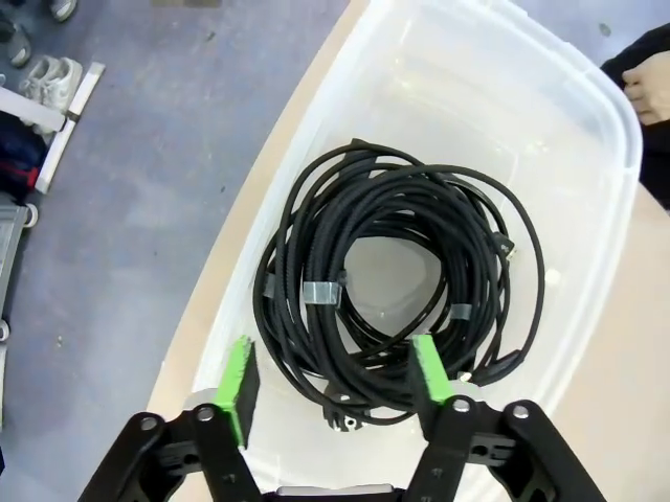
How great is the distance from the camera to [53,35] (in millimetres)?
1028

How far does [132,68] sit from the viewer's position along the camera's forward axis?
1083 millimetres

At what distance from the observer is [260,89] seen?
1.13m

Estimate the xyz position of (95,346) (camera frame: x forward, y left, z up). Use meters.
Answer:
(1.132, 0.841, -0.313)

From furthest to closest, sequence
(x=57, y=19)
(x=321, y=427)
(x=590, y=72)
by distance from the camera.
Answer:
(x=57, y=19)
(x=321, y=427)
(x=590, y=72)

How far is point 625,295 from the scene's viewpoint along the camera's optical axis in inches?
13.21

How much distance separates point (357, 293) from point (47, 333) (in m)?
1.38

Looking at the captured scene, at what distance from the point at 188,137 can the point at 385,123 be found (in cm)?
101.1

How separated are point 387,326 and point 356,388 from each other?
10.9cm

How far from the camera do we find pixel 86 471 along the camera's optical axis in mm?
1160

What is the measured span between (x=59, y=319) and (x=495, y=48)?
57.97 inches

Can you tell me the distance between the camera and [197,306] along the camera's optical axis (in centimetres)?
30.0

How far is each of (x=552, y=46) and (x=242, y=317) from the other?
0.855 feet

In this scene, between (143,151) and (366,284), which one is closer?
(366,284)

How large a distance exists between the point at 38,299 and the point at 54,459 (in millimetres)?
725

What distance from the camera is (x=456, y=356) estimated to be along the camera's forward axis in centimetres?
24.4

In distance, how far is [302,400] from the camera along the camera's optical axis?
12.35 inches

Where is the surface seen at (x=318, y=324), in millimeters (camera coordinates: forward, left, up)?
(193, 8, -34)

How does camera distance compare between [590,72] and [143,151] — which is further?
[143,151]

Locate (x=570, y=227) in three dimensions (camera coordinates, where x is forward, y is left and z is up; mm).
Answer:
(248, -178, 23)

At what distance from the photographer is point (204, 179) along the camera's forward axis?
3.715 feet

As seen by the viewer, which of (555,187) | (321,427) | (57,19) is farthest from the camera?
(57,19)

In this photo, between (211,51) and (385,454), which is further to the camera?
(211,51)
